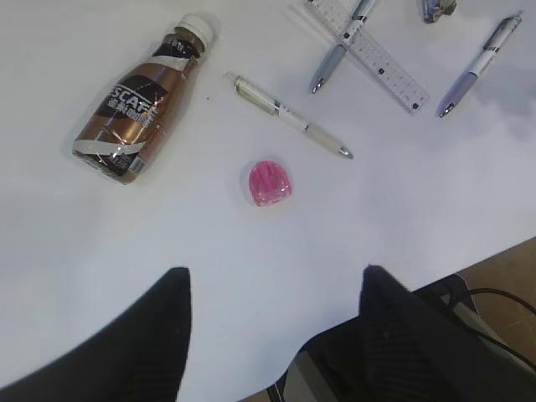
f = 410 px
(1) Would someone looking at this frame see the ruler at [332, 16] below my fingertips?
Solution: no
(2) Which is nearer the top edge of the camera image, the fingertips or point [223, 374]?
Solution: the fingertips
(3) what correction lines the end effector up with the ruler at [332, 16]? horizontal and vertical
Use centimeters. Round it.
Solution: right 6, up 8
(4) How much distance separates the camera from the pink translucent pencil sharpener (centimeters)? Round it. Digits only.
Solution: 39
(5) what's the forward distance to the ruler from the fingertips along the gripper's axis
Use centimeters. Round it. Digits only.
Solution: 36
